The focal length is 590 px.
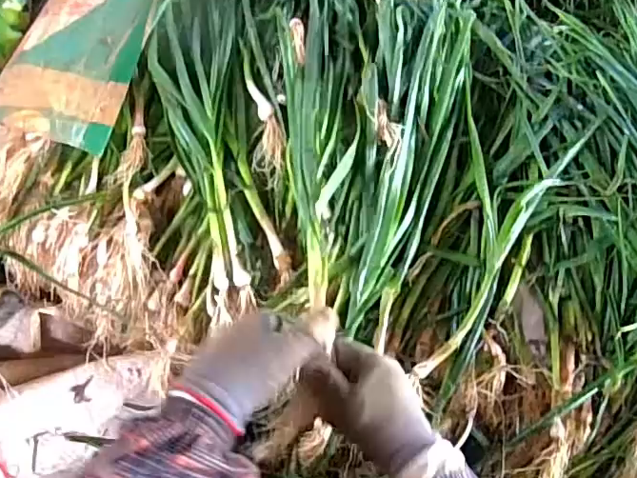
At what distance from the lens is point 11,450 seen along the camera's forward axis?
61.7 cm

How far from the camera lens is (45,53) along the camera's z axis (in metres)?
0.65

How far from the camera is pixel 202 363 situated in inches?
14.85

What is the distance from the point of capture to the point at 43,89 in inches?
23.76

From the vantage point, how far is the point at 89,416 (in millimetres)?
618

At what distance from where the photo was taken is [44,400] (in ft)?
2.02

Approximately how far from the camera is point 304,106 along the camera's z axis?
0.60 metres

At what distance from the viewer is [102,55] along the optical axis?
0.67 meters

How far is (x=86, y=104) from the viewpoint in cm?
61.6
